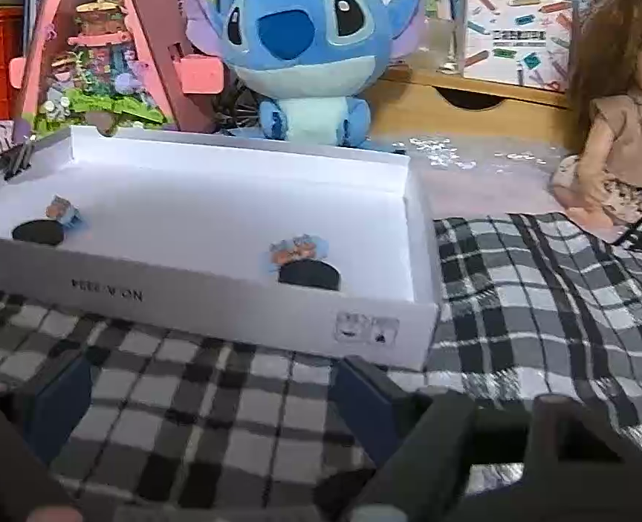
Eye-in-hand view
distance from camera to point x=182, y=442? Measure in inches. Roughly is fine. Leave out the unit. 8
Camera-to-point x=487, y=53 range? Measure in inches. Roughly is fine. Leave out the unit. 21
Given 8 inches, is point x=2, y=208 nearer the camera than that? True or false? false
For my depth test, please say which of point x=432, y=230 and point x=574, y=422 is the farther object. point x=432, y=230
